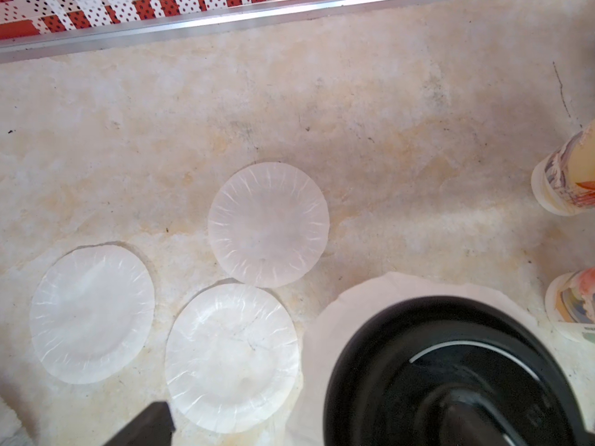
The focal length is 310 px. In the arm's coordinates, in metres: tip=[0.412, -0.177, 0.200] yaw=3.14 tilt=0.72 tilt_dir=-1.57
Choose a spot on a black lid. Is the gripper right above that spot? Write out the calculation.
Black lid: at (389, 384)
Where the gripper would land: (303, 404)
Offset right in the image ~ 0.027 m
Offset up in the image ~ 0.008 m
Image right, in the arm's axes = (cos(yaw), sin(yaw)) = (cos(3.14), sin(3.14)) = (-1.000, 0.002)
Image up, in the arm's axes = (-sin(yaw), cos(yaw)) = (-0.002, -1.000)
Move = offset right * image right + offset up * image up = 0.027 * (-1.000, 0.002) + 0.008 * (-0.002, -1.000) = (-0.027, -0.008) m
New position = tip + move = (0.412, -0.177) + (-0.027, -0.008) = (0.385, -0.185) m
Distance to move = sqrt((-0.027)**2 + (-0.008)**2) = 0.028 m
Lined up (within 0.02 m)? 0.028 >= 0.02, so no
